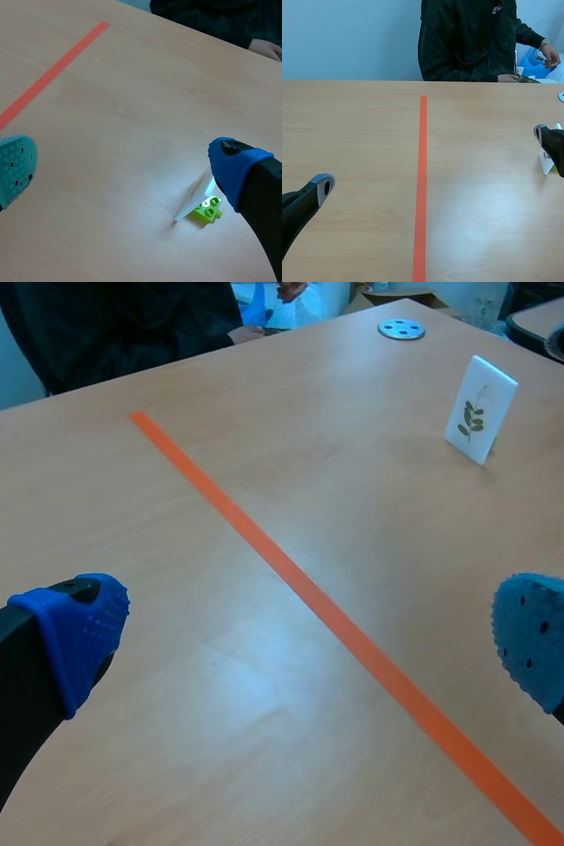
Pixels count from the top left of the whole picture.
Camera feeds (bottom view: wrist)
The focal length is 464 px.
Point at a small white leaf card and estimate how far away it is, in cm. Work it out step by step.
Position in the image: (481, 410)
Endpoints: (460, 451), (496, 368)
Apparent size = √((496 − 460)² + (451 − 368)²) = 90 px
True size ≈ 8.9 cm
Depth = focal length × true size / apparent size = 464 × 8.9 / 90 = 45.9 cm
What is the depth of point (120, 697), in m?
0.319
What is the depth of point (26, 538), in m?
0.408
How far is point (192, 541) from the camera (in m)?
0.409
